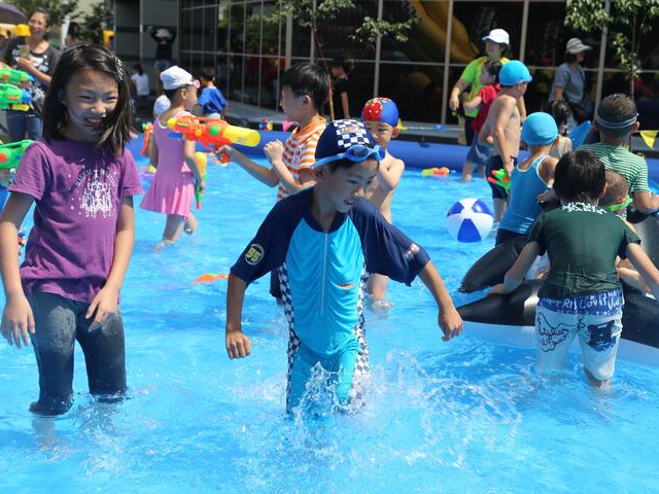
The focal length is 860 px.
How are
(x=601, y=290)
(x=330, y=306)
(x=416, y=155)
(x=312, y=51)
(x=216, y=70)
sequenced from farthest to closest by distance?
(x=216, y=70)
(x=312, y=51)
(x=416, y=155)
(x=601, y=290)
(x=330, y=306)

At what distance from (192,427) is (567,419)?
5.85 ft

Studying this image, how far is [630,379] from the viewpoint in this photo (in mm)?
4641

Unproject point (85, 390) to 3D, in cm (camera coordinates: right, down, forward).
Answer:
(-118, 70, 415)

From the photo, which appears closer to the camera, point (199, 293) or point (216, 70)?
point (199, 293)

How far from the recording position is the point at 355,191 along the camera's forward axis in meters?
2.90

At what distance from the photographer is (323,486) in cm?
334

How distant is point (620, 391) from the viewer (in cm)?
445

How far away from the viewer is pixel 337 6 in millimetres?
15681

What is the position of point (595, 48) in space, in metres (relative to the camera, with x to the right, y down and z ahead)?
(4.79, -3.57, 15.42)

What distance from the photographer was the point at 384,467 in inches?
138

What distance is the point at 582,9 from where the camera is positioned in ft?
39.0

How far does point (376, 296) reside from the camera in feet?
18.4

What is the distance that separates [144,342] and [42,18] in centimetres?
517

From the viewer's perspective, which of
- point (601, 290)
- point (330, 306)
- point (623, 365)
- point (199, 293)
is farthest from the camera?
point (199, 293)

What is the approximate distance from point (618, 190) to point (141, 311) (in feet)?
10.1

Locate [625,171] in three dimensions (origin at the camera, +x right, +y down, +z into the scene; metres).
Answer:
(1.67, -0.43, 4.82)

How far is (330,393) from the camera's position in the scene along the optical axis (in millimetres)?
3152

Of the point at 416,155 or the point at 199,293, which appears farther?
the point at 416,155

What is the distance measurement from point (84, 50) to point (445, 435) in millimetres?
2248

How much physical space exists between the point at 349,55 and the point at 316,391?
1554 centimetres

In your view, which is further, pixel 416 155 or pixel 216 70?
pixel 216 70

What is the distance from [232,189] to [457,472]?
24.8 feet
